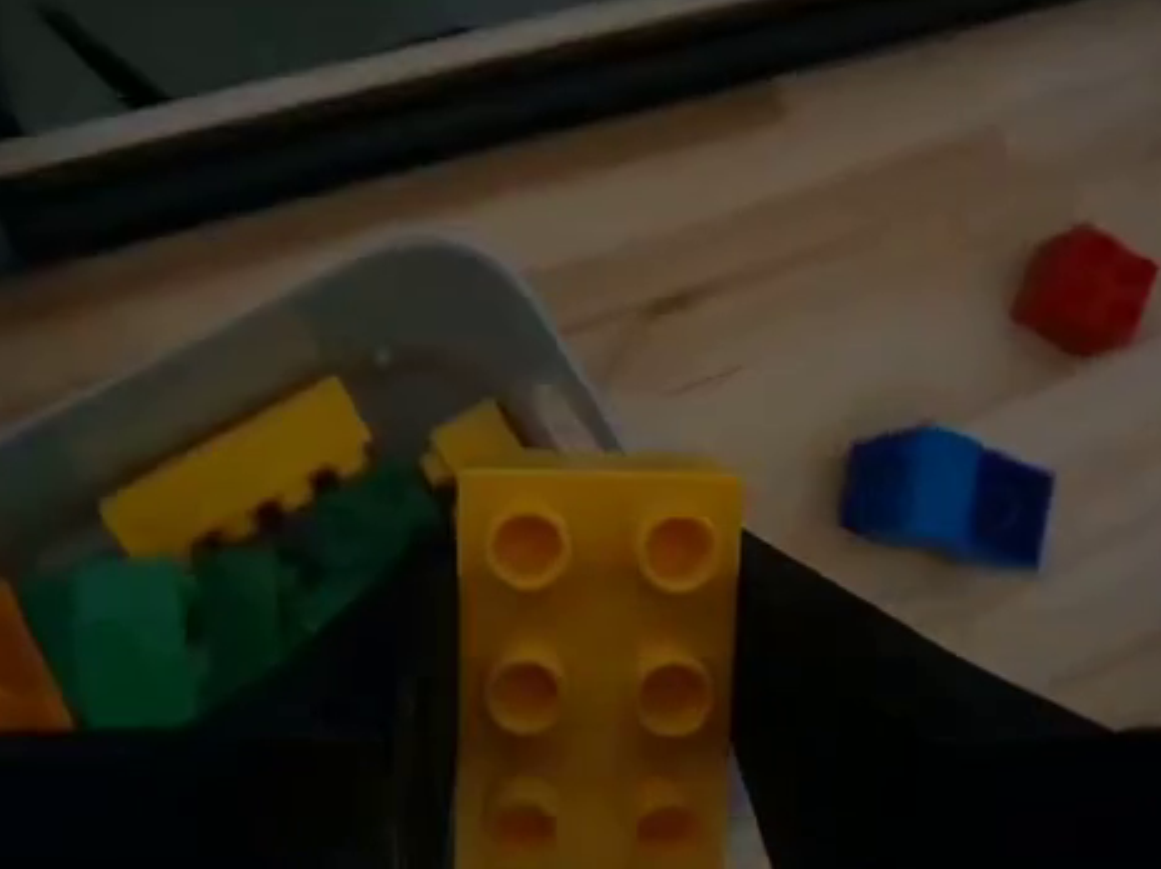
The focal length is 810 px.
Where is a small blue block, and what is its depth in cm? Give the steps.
Position in the image: (947, 498)
Edge pixels: (846, 470), (1046, 514)
Span in pixels = sqrt((1046 - 846)^2 + (514 - 470)^2) = 205 px
Physical span ≈ 5.9 cm
Distance from the camera = focal length * physical span / span in pixels = 810 * 5.9 / 205 = 23.3 cm
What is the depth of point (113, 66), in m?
0.53
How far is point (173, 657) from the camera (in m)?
0.18
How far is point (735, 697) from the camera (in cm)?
9.1
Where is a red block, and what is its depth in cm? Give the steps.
Position in the image: (1092, 278)
Edge pixels: (1059, 347), (1114, 237)
Span in pixels = sqrt((1114 - 1059)^2 + (347 - 237)^2) = 123 px
Physical span ≈ 3.8 cm
Distance from the camera = focal length * physical span / span in pixels = 810 * 3.8 / 123 = 25.0 cm
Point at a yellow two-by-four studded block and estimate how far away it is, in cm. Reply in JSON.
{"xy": [597, 538], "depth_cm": 9.1}
